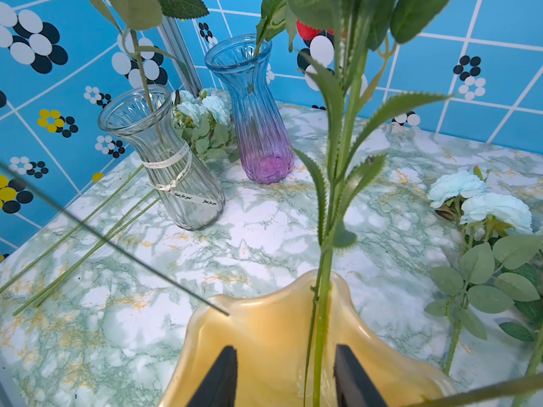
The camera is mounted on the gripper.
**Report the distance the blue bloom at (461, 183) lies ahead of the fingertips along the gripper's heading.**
0.302 m more.

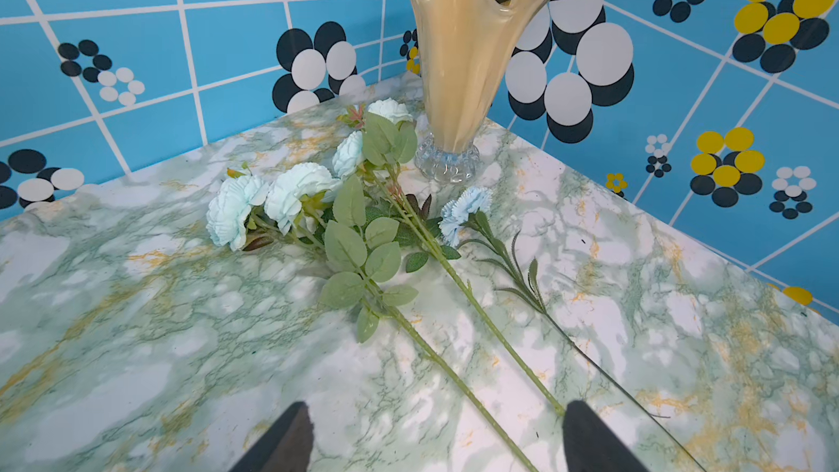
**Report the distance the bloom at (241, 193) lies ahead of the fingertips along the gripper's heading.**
0.263 m more.

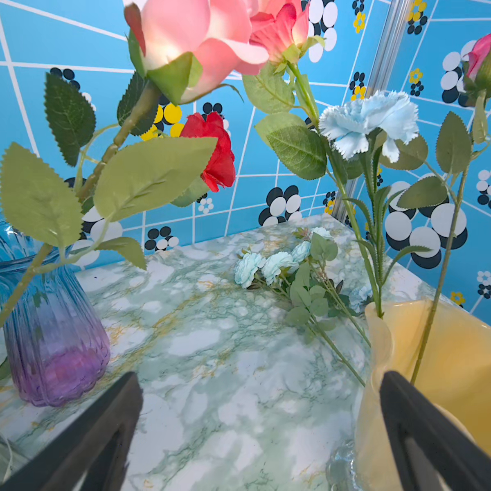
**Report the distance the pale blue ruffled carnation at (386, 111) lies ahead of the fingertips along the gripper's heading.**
0.146 m more.

